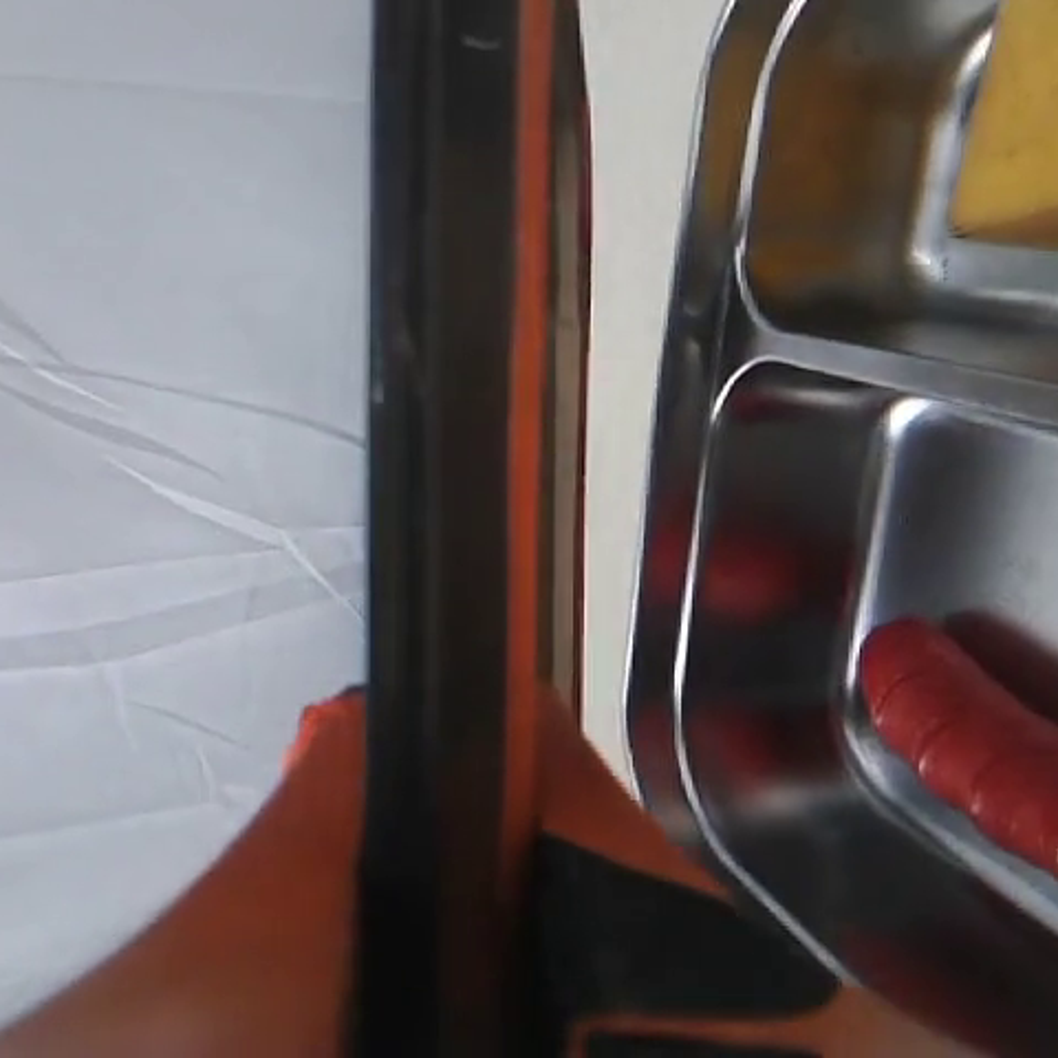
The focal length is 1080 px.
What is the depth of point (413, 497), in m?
0.072
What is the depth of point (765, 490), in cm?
27.5
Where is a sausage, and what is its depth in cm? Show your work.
Location: (1056, 799)
Endpoints: (973, 820), (1041, 720)
Size in pixels = √((1041 − 973)² + (820 − 720)²) = 121 px
Real size ≈ 2.4 cm
Depth = focal length × real size ÷ size in pixels = 1080 × 2.4 ÷ 121 = 21.4 cm
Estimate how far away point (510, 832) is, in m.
0.075
